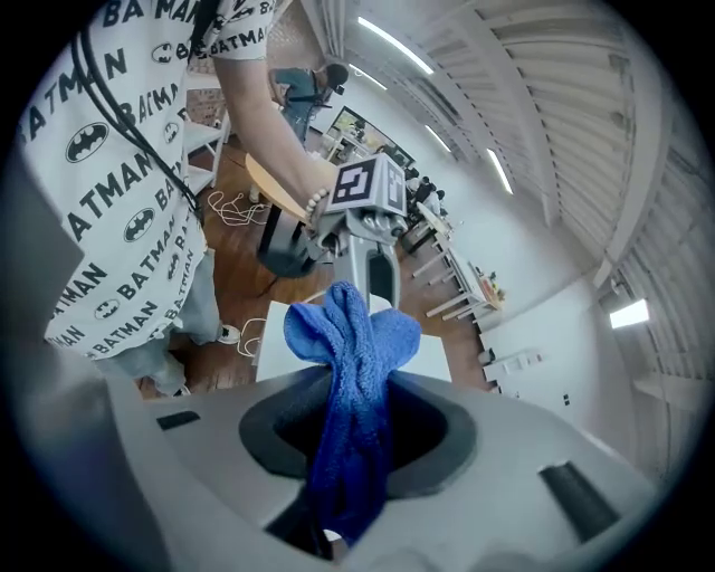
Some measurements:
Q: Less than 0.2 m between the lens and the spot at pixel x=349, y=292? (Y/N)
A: Y
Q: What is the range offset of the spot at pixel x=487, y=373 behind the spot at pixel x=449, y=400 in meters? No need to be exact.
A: 2.7 m
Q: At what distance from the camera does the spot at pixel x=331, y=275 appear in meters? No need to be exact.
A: 1.6 m
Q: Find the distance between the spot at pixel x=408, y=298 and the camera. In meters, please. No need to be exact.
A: 2.4 m
